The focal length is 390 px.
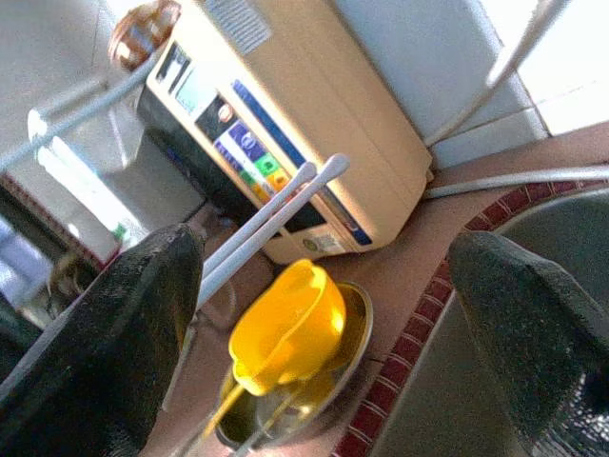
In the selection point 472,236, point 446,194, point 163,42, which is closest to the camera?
point 472,236

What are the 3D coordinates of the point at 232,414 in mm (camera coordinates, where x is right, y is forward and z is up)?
(-57, 316, -160)

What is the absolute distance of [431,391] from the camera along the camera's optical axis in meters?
0.28

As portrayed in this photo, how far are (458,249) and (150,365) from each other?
0.07 m

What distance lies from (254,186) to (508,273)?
35.6 cm

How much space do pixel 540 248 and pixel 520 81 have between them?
0.502 feet

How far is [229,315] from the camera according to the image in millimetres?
492

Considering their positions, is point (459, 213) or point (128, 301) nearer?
point (128, 301)

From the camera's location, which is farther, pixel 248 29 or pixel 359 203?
pixel 359 203

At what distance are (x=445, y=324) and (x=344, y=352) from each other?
3.27 inches

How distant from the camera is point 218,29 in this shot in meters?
0.30

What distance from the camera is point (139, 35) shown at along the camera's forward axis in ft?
1.49

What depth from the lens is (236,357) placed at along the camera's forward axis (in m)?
0.32

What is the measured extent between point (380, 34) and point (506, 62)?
5.15 inches

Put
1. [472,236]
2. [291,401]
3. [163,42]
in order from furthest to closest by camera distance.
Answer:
1. [163,42]
2. [291,401]
3. [472,236]

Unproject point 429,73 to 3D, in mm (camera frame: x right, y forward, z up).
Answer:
(133, 395, 155)

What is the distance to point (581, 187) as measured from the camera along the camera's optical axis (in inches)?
11.57

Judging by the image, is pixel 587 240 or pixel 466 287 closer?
pixel 466 287

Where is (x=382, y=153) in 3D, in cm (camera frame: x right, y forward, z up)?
(8.0, 37.9, 6.8)

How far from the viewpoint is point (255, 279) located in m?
0.51

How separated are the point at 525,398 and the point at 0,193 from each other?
957mm

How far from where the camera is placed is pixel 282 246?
48.1 cm

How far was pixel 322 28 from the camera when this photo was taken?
1.197 feet
